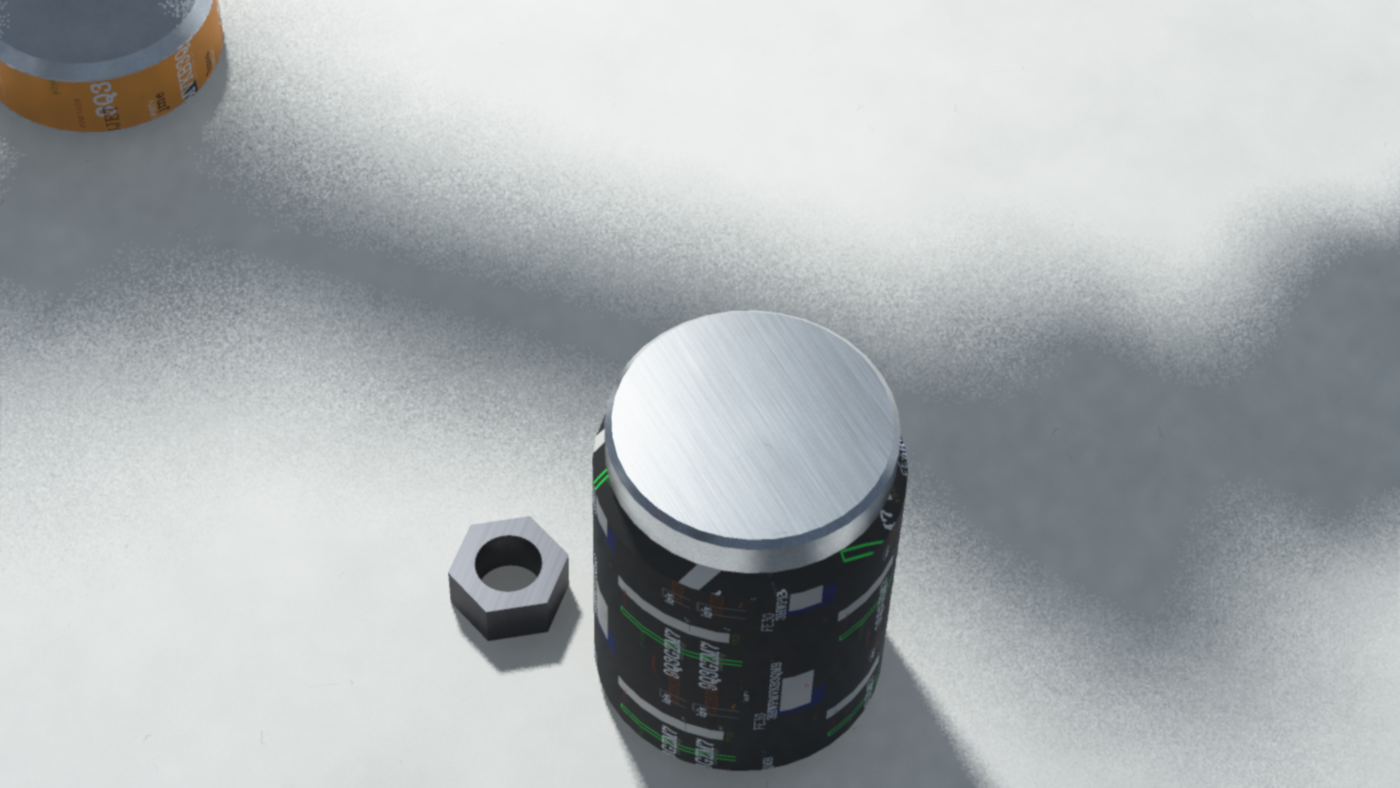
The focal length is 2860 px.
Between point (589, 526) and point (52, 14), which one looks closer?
point (589, 526)

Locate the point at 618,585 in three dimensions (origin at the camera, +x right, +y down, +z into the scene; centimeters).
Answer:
(-2.3, 5.3, 79.3)

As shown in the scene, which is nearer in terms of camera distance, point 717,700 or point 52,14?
point 717,700

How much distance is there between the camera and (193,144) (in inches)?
38.85

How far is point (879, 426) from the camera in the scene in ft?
2.54

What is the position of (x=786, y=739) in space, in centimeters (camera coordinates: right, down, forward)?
(2.5, 10.0, 82.7)

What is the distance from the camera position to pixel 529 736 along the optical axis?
0.85 metres

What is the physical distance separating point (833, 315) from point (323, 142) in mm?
189

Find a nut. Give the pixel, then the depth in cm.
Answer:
[502,551], 87.9 cm

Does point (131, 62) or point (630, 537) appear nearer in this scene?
point (630, 537)

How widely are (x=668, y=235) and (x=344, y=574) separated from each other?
17.0cm

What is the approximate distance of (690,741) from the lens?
829 millimetres

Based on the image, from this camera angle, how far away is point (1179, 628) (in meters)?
0.88

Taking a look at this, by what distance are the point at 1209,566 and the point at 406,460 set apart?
0.26 meters

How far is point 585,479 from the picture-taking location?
0.91 metres

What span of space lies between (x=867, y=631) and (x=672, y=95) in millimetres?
268

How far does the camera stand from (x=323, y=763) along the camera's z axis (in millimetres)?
843

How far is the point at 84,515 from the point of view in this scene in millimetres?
894
